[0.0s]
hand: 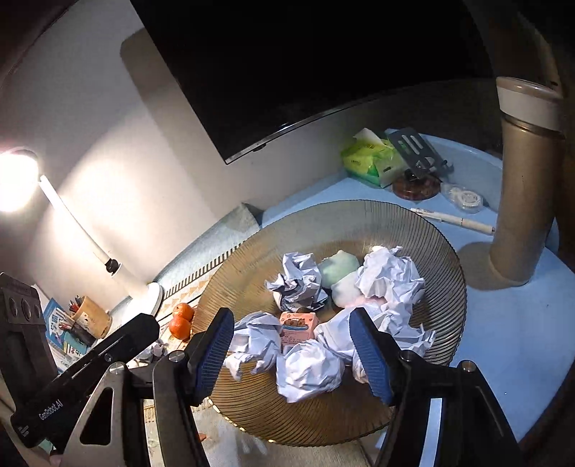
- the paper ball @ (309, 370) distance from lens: 0.15 meters.
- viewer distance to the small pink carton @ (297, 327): 0.21 meters.
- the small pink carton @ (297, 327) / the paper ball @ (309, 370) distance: 0.06 meters.
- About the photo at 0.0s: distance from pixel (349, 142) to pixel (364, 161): 0.12 meters.
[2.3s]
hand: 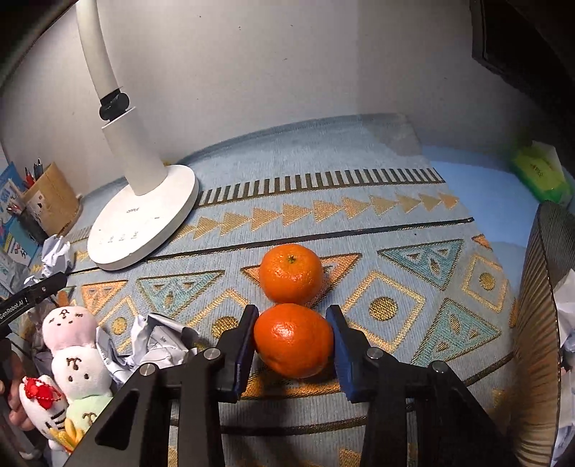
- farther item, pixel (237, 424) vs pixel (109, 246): Pixel (109, 246).
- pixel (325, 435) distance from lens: 0.09 meters.
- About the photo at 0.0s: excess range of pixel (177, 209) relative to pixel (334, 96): 0.14 meters.
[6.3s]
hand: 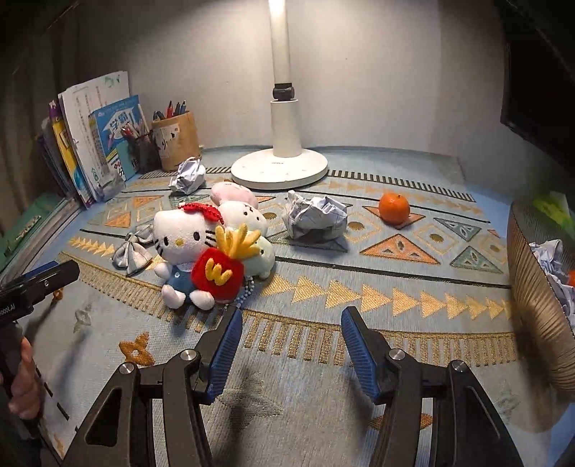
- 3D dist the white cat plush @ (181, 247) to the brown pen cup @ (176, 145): 0.34 meters.
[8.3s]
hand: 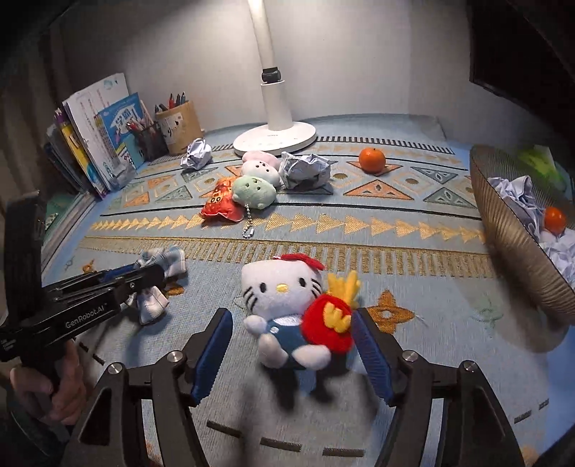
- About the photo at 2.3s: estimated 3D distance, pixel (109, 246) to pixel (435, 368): 0.27 meters.
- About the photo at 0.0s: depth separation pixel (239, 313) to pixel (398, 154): 0.09 meters.
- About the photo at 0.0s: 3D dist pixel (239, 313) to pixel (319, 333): 0.12 meters.
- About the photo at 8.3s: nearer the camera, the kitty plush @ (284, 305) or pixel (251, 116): The kitty plush @ (284, 305).
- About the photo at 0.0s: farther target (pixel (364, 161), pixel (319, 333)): Pixel (364, 161).
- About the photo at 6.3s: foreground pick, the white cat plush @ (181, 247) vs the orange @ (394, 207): The white cat plush.
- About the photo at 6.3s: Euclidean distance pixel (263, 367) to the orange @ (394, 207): 0.20 meters.
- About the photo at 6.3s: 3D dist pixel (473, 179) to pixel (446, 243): 0.29 meters.
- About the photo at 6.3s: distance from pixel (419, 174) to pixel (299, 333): 0.36 meters.
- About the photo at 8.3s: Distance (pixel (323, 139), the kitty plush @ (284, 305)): 0.35 meters.
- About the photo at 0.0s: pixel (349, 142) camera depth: 0.47 meters.
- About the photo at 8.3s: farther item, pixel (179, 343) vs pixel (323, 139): Pixel (323, 139).
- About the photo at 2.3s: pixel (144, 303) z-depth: 0.15 meters.
